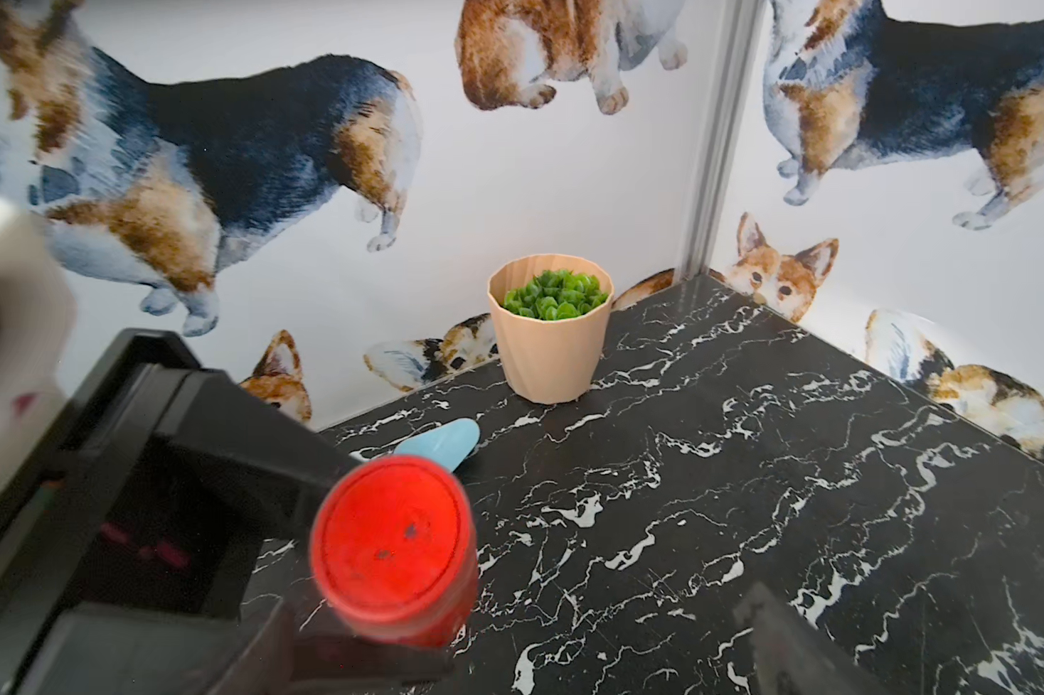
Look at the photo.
The real width of the red paint jar is roughly 1.3 inches.
The estimated depth of the red paint jar from the camera is 3.7 inches.
